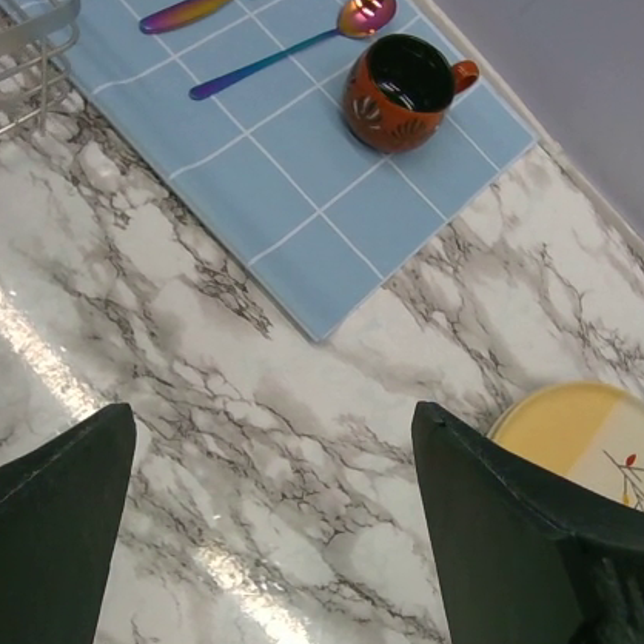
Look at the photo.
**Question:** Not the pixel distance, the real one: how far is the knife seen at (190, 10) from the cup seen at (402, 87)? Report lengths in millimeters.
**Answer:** 180 mm

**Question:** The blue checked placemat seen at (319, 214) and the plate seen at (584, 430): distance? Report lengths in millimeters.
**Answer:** 257 mm

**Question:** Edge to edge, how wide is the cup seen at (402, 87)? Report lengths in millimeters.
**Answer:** 78 mm

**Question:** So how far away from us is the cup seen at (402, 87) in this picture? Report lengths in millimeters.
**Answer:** 486 mm

